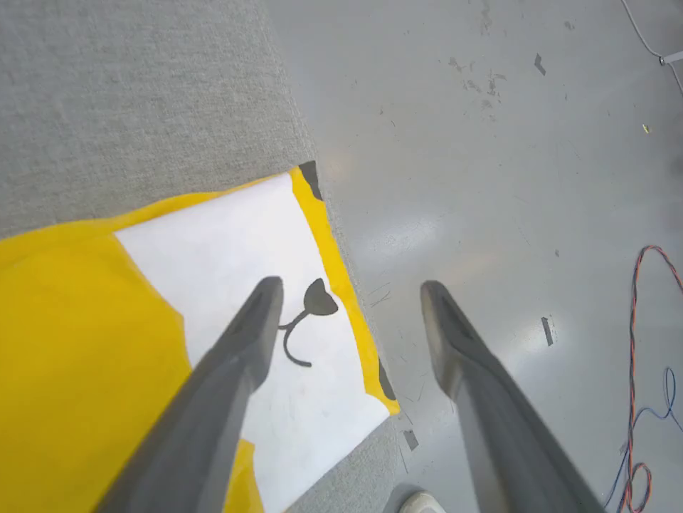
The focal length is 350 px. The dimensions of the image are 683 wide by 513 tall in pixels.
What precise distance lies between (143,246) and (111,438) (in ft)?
0.249

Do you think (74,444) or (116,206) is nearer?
(74,444)

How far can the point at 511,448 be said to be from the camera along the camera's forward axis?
0.202 ft

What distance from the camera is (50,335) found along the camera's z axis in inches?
5.00

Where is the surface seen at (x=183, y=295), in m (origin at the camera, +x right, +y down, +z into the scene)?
(-0.069, 0.017, 0.154)

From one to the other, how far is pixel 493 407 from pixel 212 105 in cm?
17.5

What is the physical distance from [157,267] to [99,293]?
23mm

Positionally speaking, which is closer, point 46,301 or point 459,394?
point 459,394

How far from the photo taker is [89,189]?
0.140m

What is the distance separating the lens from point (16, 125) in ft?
0.416

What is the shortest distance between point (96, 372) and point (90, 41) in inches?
5.40

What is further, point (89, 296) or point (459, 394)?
point (89, 296)

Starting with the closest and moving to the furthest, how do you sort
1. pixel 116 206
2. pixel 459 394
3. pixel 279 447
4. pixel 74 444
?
pixel 459 394 < pixel 74 444 < pixel 116 206 < pixel 279 447

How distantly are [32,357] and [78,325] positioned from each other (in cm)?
1.7

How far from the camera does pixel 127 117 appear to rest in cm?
15.0

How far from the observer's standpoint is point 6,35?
0.417 feet

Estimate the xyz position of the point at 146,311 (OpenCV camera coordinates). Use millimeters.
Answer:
(-81, 23, 145)

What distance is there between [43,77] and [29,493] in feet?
0.509

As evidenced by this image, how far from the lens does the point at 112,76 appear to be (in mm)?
149

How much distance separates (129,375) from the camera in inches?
5.43

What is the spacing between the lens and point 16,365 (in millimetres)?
121

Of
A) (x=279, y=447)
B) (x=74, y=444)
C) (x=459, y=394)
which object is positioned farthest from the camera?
(x=279, y=447)

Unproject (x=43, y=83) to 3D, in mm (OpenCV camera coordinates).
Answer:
(-117, -68, 132)
